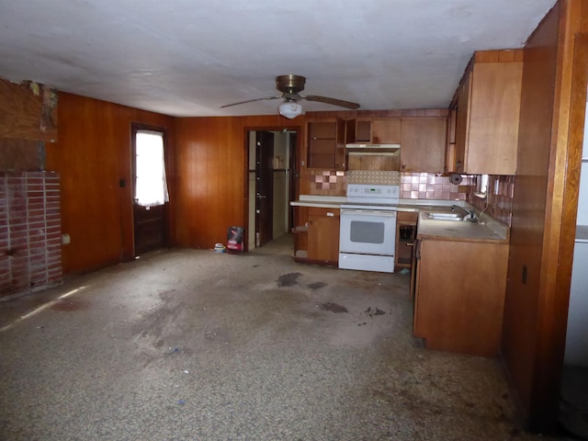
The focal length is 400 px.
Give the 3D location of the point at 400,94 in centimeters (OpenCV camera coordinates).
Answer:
(111, -132, 417)

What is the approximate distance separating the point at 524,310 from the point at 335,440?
48.9 inches

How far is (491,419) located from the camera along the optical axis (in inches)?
82.0

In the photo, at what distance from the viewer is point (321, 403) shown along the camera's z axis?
7.25 feet

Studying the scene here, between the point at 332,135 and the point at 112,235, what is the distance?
3.12 metres

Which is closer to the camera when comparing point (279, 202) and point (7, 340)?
point (7, 340)

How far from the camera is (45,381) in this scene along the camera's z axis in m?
2.38

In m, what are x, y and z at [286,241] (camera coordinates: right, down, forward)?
(-0.14, 0.37, 7.08)

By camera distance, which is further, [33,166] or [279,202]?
[279,202]

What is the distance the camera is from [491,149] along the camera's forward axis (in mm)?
2615

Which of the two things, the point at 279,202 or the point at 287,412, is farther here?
the point at 279,202

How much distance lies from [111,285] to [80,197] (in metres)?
1.11

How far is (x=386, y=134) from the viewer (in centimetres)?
519

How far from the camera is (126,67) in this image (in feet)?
10.7

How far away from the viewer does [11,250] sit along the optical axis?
3775mm

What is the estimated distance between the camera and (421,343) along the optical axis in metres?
2.99

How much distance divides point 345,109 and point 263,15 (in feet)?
10.6

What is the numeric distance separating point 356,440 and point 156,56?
2.81m

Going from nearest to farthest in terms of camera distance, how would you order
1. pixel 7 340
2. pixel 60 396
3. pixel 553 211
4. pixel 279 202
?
pixel 553 211
pixel 60 396
pixel 7 340
pixel 279 202

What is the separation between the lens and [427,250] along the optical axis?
283 centimetres

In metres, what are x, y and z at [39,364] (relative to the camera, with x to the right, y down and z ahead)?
(-1.65, 0.93, 2.58)

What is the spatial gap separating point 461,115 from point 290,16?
1.77 m

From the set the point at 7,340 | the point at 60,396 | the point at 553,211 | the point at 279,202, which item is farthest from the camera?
the point at 279,202
